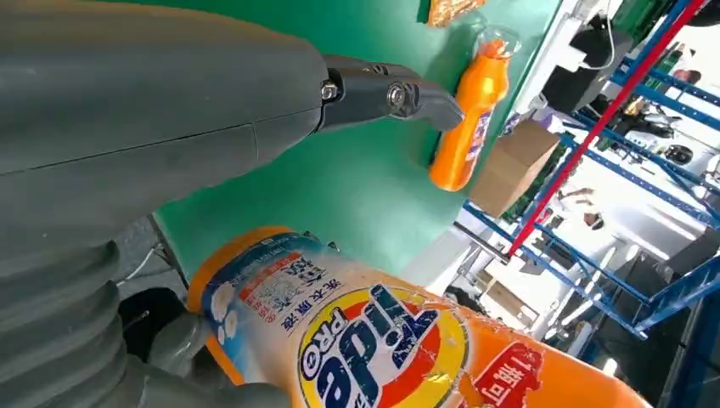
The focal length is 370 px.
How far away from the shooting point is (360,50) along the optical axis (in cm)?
37.0
